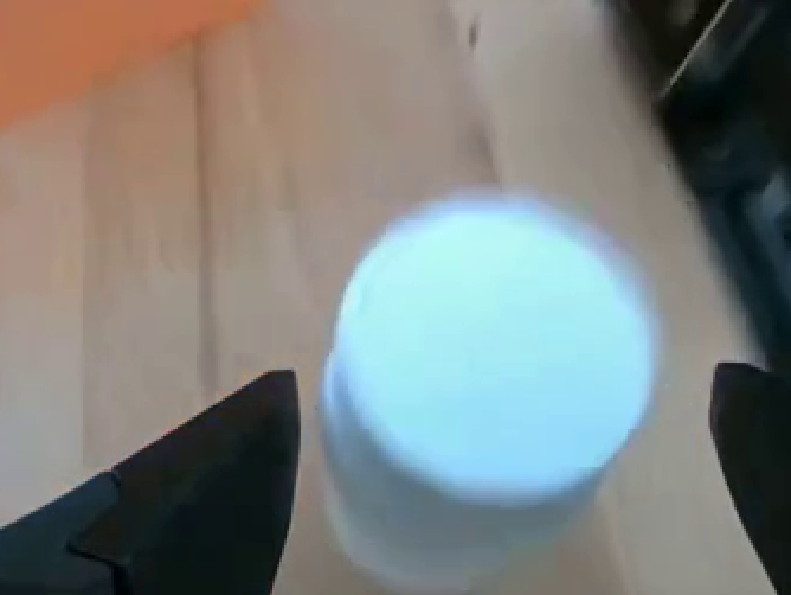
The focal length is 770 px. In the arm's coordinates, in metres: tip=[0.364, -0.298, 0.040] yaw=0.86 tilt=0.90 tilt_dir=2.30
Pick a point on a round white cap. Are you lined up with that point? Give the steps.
Round white cap: at (496, 340)
Where the gripper would land if lowered straight down: (501, 391)
Error right in the image ≈ -0.007 m
Error up in the image ≈ -0.005 m (as if seen from straight overhead; perspective puts the point's pixel above the landing spot)
Image right, in the arm's axes = (cos(yaw), sin(yaw)) = (cos(0.86), sin(0.86)) = (0.652, 0.758)
Image up, in the arm's axes = (-sin(yaw), cos(yaw)) = (-0.758, 0.652)
Move = error right · image right + error up · image up = -0.007 · (0.652, 0.758) + (-0.005) · (-0.758, 0.652) = (-0.001, -0.009) m
Goal = tip + move = (0.364, -0.298) + (-0.001, -0.009) = (0.363, -0.307) m
Distance to move = √((-0.001)² + (-0.009)²) = 0.009 m
Lined up (within 0.02 m)? 0.009 < 0.02, so yes
